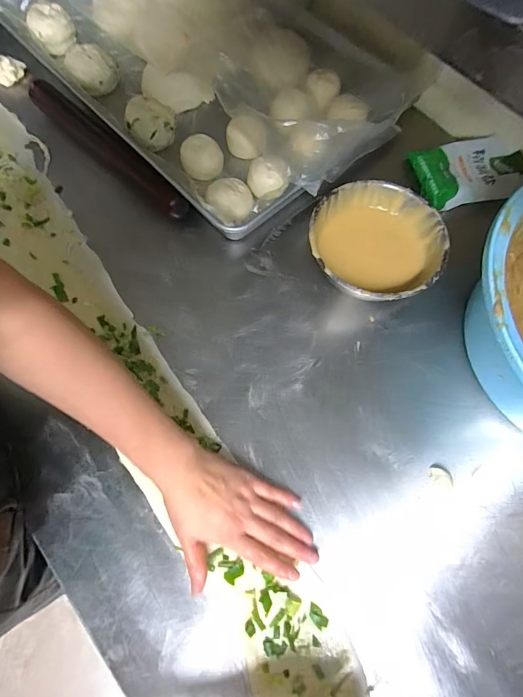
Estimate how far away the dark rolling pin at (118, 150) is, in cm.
53.3
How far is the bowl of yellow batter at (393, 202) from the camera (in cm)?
47.3
